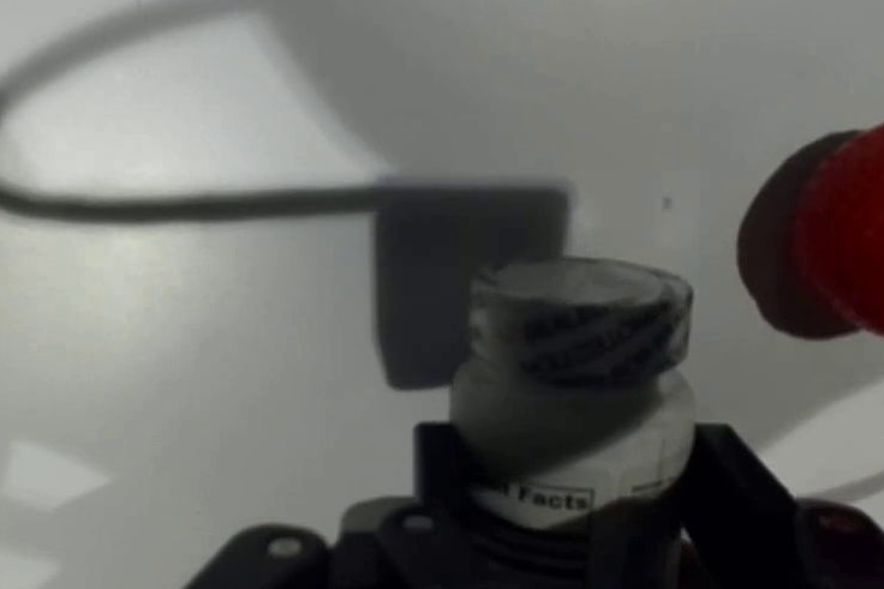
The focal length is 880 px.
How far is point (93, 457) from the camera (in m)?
0.201
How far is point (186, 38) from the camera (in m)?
0.170
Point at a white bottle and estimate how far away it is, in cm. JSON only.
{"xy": [569, 398], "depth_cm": 14.4}
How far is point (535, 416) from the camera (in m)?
0.146
